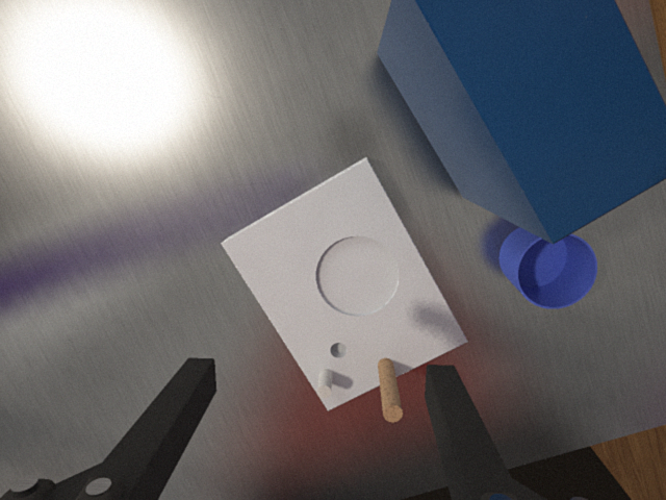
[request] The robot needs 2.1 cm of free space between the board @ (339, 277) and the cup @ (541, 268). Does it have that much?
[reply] Yes
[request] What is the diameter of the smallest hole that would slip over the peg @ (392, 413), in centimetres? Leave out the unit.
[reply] 1.1
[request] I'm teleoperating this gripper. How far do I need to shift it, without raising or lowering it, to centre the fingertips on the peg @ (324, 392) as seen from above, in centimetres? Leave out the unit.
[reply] 7.7
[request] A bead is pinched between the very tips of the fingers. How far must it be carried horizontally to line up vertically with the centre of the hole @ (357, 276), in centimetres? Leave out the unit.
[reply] 1.6
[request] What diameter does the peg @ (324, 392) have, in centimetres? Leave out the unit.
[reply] 0.9
